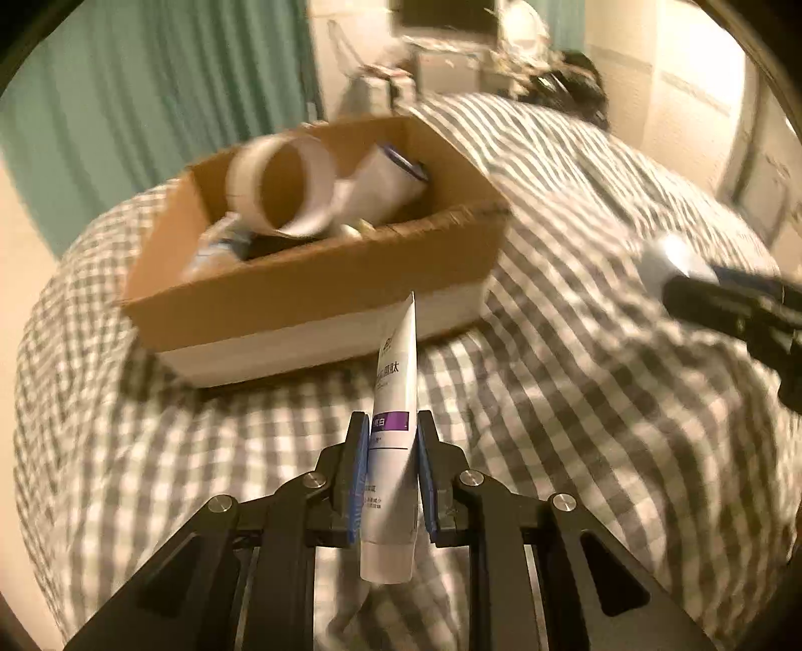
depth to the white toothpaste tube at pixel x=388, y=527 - 0.090 metres
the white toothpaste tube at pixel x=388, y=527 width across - 0.016 metres
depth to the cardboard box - 0.148 metres
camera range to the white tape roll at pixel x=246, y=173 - 0.154 metres
